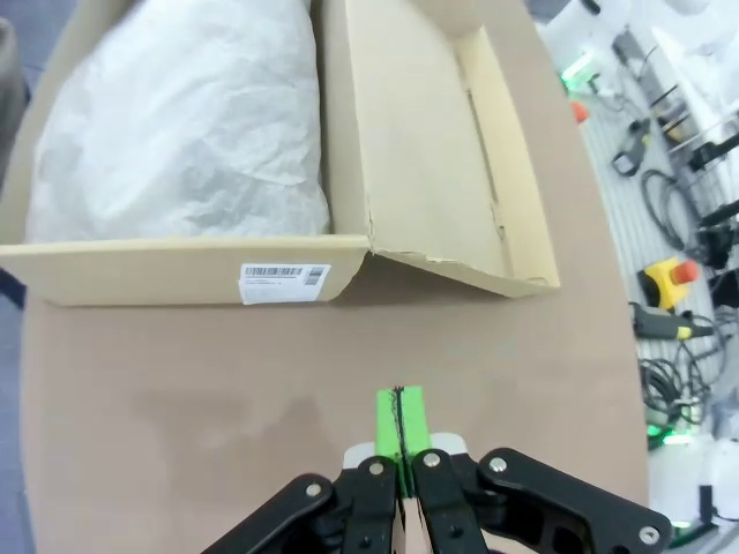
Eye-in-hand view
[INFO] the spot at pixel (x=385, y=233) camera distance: 0.224 m.
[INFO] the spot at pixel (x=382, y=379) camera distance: 0.315 m.
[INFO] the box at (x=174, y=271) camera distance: 0.210 m.
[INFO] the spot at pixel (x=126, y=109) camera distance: 0.217 m.
